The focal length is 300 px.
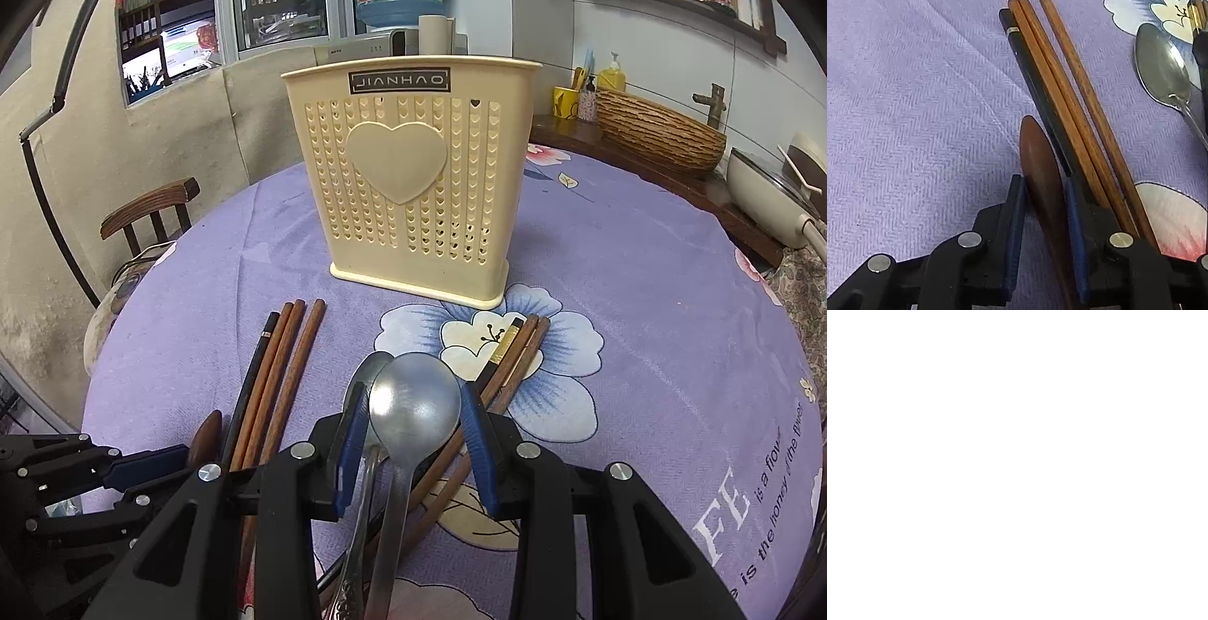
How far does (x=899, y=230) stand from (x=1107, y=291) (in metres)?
0.092

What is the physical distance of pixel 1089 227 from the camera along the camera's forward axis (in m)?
0.085

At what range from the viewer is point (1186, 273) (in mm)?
66

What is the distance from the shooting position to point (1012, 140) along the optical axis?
143mm

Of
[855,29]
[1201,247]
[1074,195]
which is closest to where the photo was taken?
[1074,195]

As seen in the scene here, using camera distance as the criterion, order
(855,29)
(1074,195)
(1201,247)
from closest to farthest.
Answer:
(1074,195), (1201,247), (855,29)

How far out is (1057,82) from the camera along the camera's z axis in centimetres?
15.5

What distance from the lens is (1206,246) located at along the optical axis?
12.4cm

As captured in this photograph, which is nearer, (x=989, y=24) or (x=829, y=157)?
(x=829, y=157)

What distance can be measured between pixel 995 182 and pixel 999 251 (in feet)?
0.187

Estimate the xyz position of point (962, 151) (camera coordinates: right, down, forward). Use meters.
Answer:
(-0.026, -0.001, 0.139)

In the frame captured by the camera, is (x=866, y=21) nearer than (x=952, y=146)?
No

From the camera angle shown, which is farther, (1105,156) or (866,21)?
(866,21)

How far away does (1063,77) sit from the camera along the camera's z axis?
0.155 metres

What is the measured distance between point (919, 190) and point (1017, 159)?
0.048m

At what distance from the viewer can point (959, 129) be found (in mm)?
143

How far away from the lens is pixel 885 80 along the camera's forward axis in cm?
15.2

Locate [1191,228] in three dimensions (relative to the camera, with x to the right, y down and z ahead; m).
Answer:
(0.084, 0.040, 0.128)

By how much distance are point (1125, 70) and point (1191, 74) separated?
0.051 meters

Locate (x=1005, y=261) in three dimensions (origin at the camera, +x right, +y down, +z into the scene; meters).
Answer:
(-0.003, 0.028, 0.075)

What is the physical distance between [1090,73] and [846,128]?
138mm

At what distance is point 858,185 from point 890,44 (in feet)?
0.291

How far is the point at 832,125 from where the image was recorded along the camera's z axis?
13.9 centimetres
